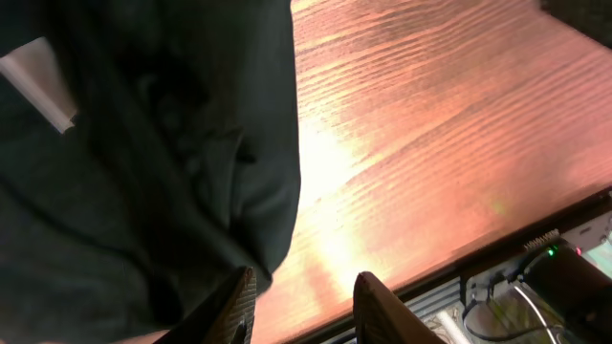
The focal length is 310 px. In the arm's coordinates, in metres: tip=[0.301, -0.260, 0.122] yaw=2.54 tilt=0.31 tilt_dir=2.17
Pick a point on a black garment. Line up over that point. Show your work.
Black garment: at (196, 53)
Where the gripper would land: (257, 145)
Offset right in the picture ≈ -0.023 m
Offset up in the picture ≈ 0.048 m
Picture right, in the arm's axes = (cos(yaw), sin(yaw)) = (cos(2.54), sin(2.54)) = (-0.824, 0.566)
Picture up, in the arm's axes = (-sin(yaw), cos(yaw)) = (-0.566, -0.824)
Move = offset right × picture right + offset up × picture up = -0.023 × (-0.824, 0.566) + 0.048 × (-0.566, -0.824) = (-0.008, -0.053) m
Target = tip + move = (0.301, -0.260) + (-0.008, -0.053) = (0.293, -0.313) m
Length of the move = √((-0.008)² + (-0.053)²) = 0.054 m
Lined up already (within 0.02 m)? 0.054 ≥ 0.02, so no
